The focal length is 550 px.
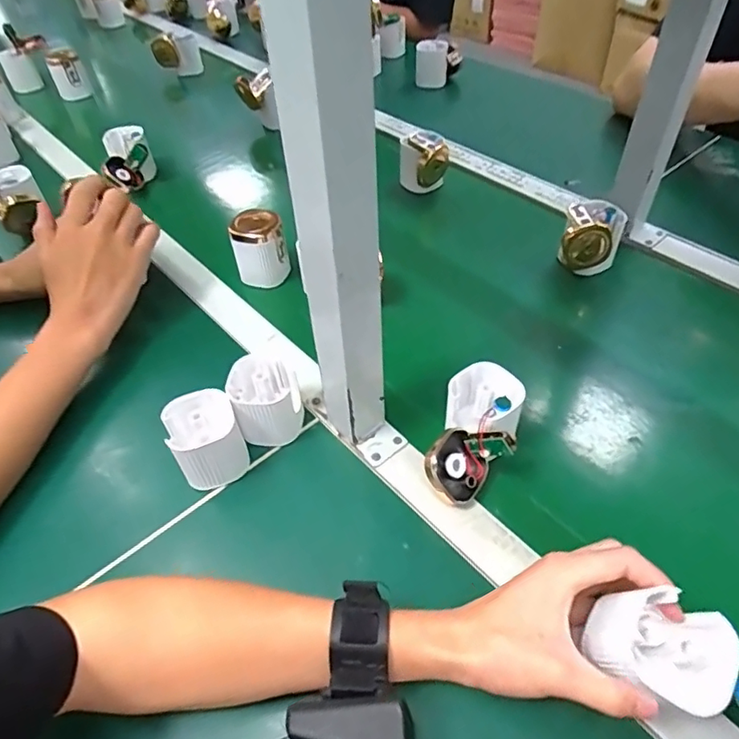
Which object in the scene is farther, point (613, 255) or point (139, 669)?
point (613, 255)

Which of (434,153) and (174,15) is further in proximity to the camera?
(174,15)

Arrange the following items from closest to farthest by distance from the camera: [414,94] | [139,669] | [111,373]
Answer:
[139,669], [111,373], [414,94]

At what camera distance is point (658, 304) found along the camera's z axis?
650 millimetres

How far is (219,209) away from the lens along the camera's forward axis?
801 millimetres

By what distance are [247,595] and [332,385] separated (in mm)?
202

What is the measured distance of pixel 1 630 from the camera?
0.949 ft

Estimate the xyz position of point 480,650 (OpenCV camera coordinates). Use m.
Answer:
(0.064, 0.162, 0.314)

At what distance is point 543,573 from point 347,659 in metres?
0.127

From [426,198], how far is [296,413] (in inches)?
18.13

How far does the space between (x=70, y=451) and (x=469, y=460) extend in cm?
34.7

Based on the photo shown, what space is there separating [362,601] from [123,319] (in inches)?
15.11

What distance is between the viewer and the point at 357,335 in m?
0.395

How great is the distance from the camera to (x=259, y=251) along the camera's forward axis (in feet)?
2.011

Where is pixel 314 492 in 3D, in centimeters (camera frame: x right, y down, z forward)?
(-4.6, 10.4, 45.8)

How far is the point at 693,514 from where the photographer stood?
632 millimetres

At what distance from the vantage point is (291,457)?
0.481m

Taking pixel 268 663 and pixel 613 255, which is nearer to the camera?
pixel 268 663

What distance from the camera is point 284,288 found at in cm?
66.2

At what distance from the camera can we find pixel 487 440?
16.99 inches

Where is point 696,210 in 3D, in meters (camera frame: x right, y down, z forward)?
(0.447, -0.218, 0.747)

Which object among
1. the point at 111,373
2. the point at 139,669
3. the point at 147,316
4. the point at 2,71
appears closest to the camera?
the point at 139,669

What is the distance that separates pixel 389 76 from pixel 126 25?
87.7cm
